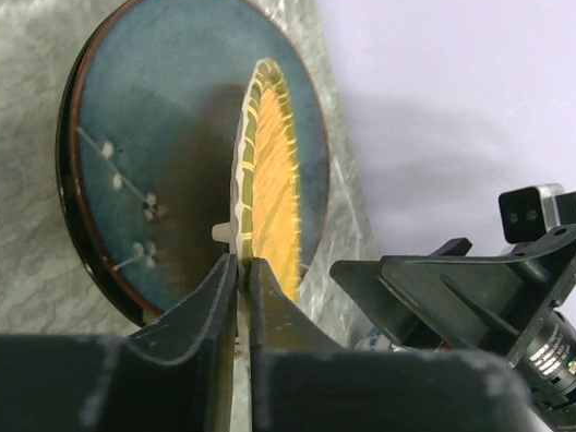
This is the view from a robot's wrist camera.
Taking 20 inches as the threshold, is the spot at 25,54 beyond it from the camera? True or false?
False
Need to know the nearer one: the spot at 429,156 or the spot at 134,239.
The spot at 134,239
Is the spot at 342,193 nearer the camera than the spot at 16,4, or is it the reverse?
The spot at 16,4
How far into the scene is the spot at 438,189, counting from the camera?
20 inches
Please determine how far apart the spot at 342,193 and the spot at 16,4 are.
13 inches
